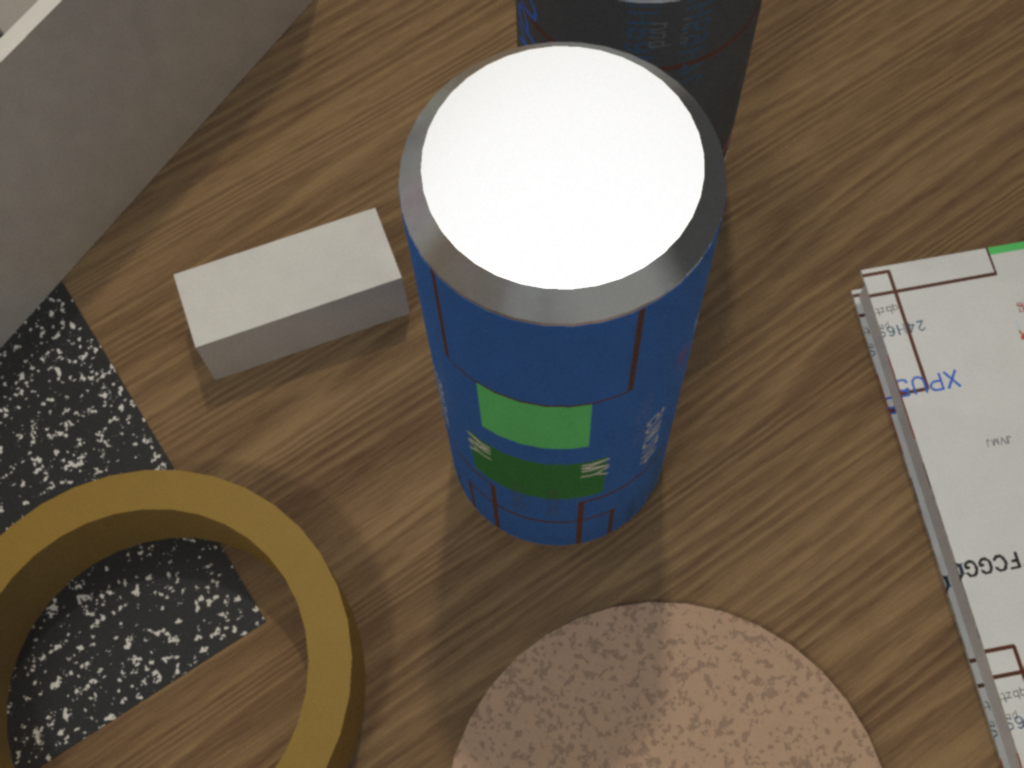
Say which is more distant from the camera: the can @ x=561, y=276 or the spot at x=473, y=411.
spot at x=473, y=411
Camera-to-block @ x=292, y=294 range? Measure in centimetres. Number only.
32.5
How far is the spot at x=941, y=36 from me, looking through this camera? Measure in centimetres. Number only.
37.5
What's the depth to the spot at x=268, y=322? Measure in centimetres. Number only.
32.3
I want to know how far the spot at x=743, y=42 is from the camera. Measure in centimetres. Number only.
29.1
